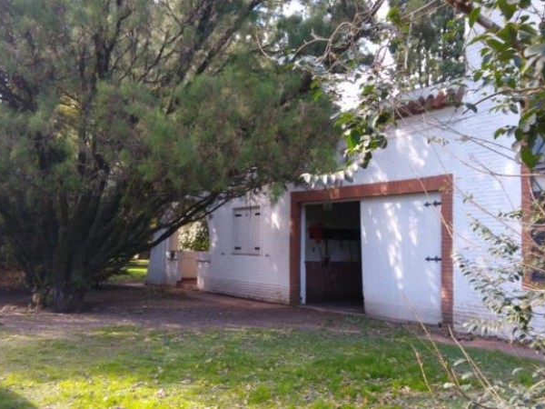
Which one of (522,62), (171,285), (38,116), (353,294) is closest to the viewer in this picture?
(522,62)

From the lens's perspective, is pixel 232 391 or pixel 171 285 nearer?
pixel 232 391

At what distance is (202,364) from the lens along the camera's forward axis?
8.09m

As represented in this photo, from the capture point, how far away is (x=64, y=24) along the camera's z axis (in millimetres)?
11318

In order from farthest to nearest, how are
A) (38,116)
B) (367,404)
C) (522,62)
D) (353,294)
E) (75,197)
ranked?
(353,294)
(75,197)
(38,116)
(367,404)
(522,62)

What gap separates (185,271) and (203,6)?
1127 centimetres

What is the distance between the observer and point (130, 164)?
10910 millimetres

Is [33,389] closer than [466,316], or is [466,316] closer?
[33,389]

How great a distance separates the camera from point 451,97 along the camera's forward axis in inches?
162

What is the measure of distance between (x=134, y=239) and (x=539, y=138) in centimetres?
1161

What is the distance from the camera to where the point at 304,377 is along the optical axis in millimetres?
7345

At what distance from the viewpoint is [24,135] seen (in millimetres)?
11159

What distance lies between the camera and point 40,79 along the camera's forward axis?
11.6m

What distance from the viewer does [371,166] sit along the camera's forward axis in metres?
13.3

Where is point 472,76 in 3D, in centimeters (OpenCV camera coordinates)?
(109, -69, 365)

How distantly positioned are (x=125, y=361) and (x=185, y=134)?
393cm

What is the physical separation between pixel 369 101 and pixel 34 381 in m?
5.31

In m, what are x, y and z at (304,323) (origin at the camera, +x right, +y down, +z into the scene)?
(0.59, 2.18, 12.39)

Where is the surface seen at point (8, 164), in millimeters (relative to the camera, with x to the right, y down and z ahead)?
(-4321, -662, 11082)

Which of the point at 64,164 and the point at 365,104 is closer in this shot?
the point at 365,104

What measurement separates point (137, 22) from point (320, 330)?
19.8ft

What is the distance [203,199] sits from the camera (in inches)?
529

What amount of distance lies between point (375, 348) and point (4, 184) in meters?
6.87
